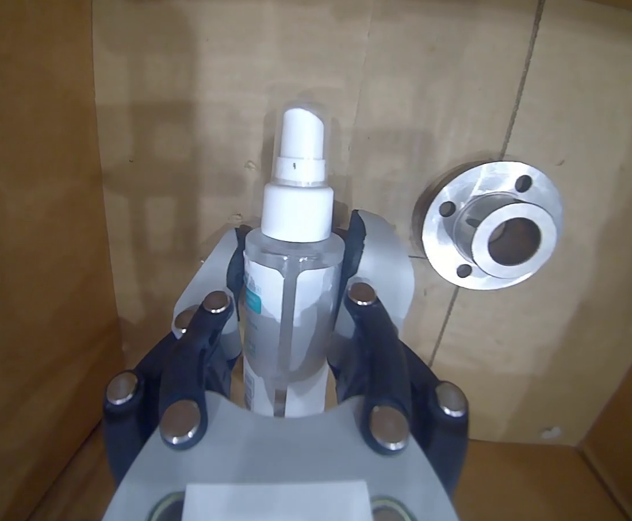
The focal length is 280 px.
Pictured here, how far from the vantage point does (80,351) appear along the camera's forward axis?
5.11 inches

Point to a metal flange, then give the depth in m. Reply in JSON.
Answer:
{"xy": [490, 223], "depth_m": 0.107}

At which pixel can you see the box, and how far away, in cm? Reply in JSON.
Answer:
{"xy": [12, 171], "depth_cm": 8.0}

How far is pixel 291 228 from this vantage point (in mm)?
97

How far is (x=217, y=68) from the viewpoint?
0.328 feet

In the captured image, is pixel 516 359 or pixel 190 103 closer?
pixel 190 103

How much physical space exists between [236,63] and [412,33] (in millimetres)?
69

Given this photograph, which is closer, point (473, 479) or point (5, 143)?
point (5, 143)

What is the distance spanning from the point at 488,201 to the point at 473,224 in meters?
0.01

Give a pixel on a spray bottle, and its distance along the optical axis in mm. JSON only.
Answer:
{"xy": [297, 199], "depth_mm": 94}

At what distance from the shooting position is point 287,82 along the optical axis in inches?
4.02

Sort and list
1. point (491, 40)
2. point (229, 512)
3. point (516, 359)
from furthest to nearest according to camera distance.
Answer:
1. point (516, 359)
2. point (491, 40)
3. point (229, 512)

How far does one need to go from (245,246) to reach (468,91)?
0.346 feet

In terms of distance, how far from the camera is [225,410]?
0.202ft

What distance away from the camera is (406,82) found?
0.335 feet

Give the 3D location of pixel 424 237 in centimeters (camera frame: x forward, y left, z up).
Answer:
(12.3, -4.6, 1.0)

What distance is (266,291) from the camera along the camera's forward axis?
0.10 meters

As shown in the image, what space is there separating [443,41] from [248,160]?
89 millimetres

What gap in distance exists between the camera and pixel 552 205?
0.376 feet

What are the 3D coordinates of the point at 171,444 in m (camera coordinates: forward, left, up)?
(0.053, 0.028, -0.036)
